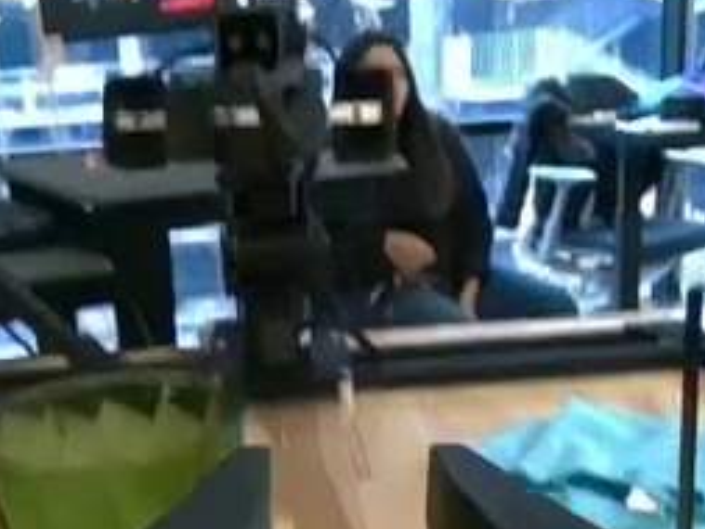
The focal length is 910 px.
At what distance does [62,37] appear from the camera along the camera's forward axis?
149.9 cm

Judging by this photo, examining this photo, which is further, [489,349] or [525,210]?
[525,210]

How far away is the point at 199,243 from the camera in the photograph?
1151mm

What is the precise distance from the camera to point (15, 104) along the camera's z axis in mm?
3549

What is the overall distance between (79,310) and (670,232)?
3.050m

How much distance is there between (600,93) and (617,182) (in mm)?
609

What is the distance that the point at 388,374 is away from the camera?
80.0 cm

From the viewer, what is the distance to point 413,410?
2.413 feet

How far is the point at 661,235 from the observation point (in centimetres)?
369.7

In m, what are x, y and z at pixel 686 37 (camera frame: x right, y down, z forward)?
(1.365, -0.928, 3.928)

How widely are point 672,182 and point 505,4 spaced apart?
981mm

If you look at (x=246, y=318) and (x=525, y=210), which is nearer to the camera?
(x=246, y=318)

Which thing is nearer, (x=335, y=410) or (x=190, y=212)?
(x=335, y=410)

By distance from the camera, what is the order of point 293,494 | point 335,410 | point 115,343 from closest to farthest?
point 293,494 < point 335,410 < point 115,343

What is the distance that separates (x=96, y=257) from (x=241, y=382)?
0.444 meters

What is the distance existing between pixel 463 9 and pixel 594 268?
117.1cm

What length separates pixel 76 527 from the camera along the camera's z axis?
0.255 meters

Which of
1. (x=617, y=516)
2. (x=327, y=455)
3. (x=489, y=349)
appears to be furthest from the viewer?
(x=489, y=349)

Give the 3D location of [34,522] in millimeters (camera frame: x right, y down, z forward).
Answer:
(-94, 76, 256)

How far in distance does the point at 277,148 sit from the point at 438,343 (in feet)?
1.113

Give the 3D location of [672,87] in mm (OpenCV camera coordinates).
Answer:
(1009, -556, 3017)

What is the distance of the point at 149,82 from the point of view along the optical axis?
23.43 inches

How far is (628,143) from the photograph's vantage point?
9.152 feet
